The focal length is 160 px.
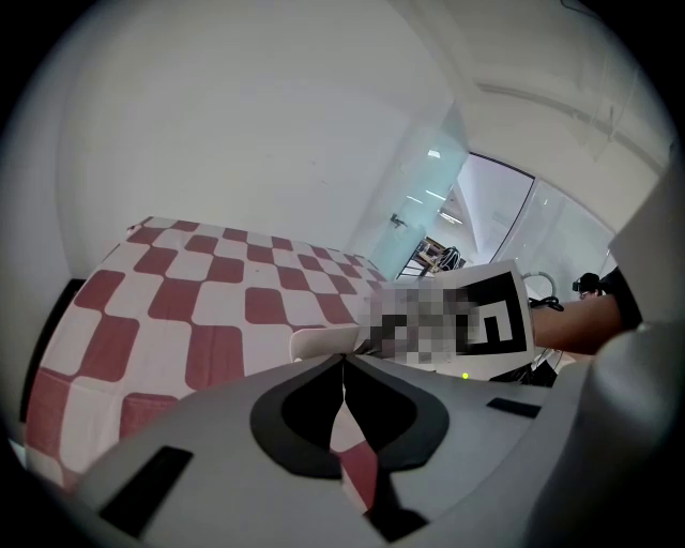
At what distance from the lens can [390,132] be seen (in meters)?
0.949

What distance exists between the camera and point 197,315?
174 millimetres

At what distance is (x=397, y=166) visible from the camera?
1162mm

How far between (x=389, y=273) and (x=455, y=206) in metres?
2.750

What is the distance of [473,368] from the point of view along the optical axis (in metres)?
0.085

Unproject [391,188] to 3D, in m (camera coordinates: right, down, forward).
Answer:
(0.436, -0.743, 1.275)

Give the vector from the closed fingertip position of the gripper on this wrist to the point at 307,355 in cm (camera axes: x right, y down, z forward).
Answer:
(-5.4, 6.0, 9.9)

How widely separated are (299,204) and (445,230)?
4.991 m

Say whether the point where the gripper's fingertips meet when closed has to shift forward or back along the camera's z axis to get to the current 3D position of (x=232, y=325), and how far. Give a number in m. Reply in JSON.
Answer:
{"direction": "forward", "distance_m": 0.081}

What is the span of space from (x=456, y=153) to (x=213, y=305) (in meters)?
2.358

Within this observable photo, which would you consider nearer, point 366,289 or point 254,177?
point 366,289

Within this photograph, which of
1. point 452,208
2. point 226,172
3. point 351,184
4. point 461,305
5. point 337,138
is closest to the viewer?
point 461,305

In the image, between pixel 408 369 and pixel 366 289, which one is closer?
pixel 408 369

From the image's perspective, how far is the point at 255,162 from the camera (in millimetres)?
724

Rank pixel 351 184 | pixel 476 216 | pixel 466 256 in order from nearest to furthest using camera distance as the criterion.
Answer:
pixel 351 184 → pixel 476 216 → pixel 466 256

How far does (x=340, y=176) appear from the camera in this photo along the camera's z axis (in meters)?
1.019

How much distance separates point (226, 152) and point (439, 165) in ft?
6.071

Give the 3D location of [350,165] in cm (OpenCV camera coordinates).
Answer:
(6.7, -75.9, 99.9)

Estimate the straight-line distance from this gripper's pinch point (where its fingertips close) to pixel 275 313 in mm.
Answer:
179

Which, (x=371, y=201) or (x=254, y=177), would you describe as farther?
(x=371, y=201)

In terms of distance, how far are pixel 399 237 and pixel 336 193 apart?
922 mm

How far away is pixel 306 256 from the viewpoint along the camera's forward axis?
1.573 feet

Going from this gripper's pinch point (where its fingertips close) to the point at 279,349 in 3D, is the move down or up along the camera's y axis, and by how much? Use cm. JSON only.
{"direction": "down", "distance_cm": 4.7}

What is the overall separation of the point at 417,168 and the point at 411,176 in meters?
0.104

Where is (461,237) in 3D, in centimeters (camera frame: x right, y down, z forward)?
(364.2, -112.8, 415.6)

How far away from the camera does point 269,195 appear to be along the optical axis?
876 millimetres

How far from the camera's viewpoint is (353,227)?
1342 mm
